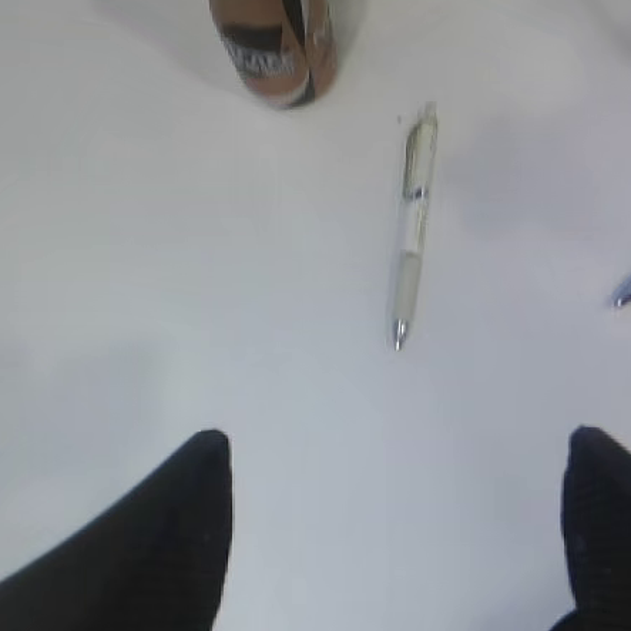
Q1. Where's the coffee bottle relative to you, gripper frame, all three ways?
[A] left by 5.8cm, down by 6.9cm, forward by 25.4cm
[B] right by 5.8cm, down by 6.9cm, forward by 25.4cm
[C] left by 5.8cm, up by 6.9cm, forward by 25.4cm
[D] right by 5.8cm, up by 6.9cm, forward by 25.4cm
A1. [C]

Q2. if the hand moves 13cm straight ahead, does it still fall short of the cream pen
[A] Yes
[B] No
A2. [A]

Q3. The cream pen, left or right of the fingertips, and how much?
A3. Right by 1.3cm

